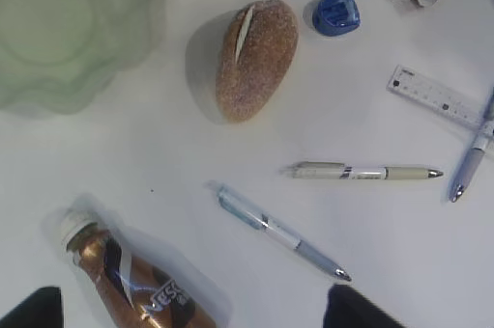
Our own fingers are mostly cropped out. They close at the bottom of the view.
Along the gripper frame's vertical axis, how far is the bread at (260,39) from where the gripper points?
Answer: Move 5.2 cm up.
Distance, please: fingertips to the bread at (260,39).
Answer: 31.5 cm away.
